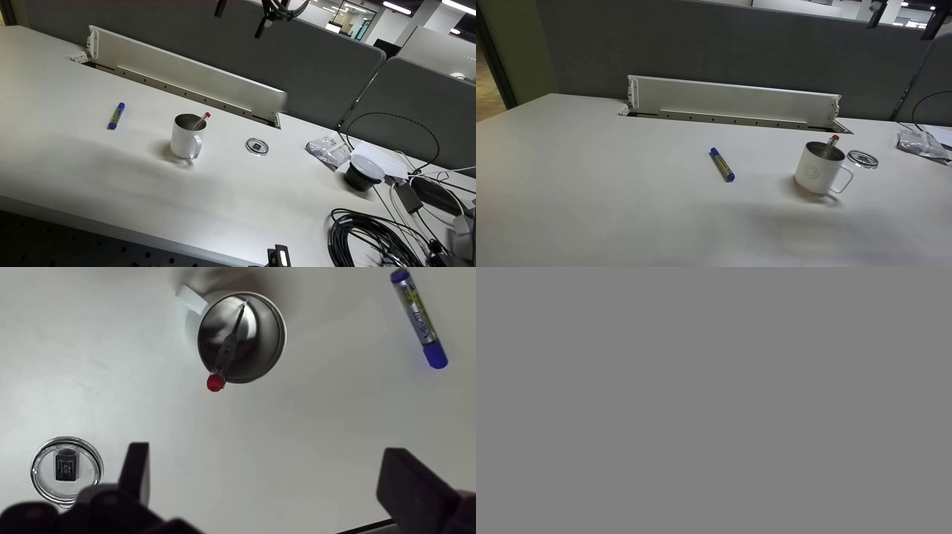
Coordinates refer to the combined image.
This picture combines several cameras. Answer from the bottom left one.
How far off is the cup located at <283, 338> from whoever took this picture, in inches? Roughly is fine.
16
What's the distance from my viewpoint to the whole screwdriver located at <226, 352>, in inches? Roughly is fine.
16
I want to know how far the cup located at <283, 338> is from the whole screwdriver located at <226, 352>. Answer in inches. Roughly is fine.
2
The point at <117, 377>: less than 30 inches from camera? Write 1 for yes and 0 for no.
1
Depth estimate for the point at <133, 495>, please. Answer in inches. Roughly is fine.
5
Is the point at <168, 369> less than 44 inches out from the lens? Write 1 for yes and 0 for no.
1
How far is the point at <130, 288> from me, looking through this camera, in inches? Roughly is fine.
18
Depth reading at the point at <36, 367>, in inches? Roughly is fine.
18
